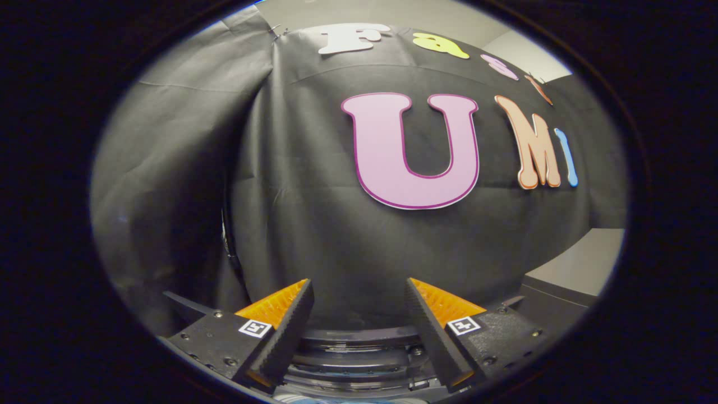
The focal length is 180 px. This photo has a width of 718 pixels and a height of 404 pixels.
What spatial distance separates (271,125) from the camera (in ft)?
1.088

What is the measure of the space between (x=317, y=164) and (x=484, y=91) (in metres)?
0.494

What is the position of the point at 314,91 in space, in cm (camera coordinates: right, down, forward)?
(-11.9, -32.8, 34.4)

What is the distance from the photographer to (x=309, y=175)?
0.355 metres

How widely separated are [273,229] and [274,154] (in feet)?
0.588

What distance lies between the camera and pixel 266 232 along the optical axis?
0.326 m

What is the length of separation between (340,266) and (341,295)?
8.9 centimetres

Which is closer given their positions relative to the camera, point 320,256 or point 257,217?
point 257,217

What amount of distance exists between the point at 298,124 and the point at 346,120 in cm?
10.7

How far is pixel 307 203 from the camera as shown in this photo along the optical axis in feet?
1.170

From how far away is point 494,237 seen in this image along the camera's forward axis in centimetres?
34.4

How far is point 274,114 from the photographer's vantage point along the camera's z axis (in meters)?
0.332

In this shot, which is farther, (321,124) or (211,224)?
(321,124)

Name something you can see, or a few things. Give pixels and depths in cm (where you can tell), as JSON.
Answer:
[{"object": "washing machine", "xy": [359, 336]}, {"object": "black cloth wall", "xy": [291, 225], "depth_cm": 35.3}]

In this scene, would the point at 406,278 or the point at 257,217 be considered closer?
the point at 257,217

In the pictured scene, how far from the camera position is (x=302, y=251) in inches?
14.01

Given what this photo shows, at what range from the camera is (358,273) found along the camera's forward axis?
1.202 ft

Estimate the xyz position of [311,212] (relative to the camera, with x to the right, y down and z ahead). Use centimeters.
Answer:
(-10.5, 0.8, 35.8)
